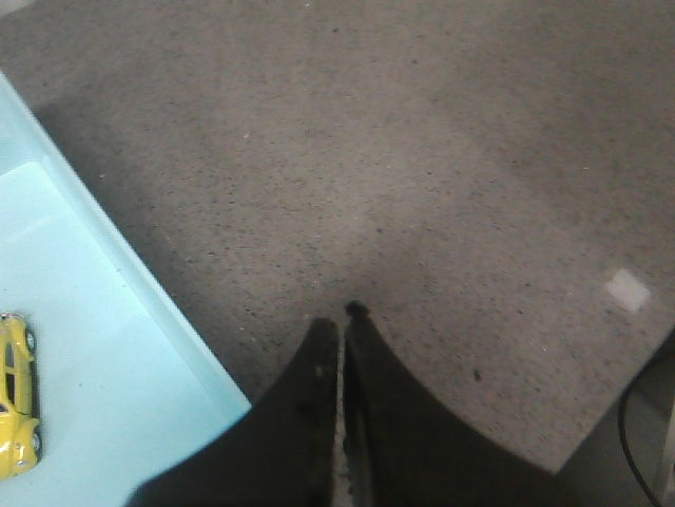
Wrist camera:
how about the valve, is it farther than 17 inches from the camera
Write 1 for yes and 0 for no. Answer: I don't see the valve anywhere in the frame.
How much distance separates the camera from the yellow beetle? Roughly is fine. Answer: About 12 inches
